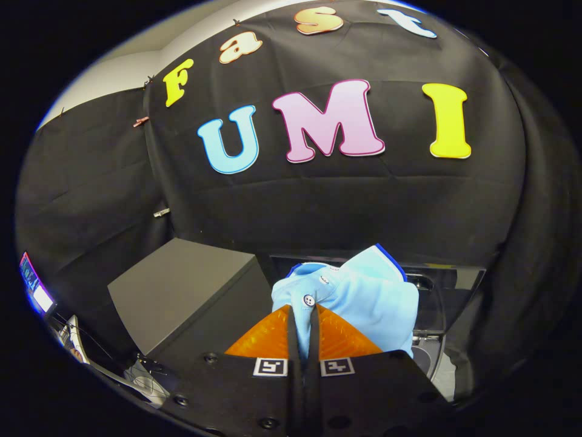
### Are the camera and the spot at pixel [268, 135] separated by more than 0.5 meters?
yes

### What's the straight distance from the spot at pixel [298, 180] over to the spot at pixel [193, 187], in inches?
25.5

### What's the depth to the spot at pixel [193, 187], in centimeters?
105.1

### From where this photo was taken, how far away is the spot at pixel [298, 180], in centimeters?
81.3

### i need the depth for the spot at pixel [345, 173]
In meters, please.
0.727

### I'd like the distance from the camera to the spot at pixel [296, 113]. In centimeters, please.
66.8

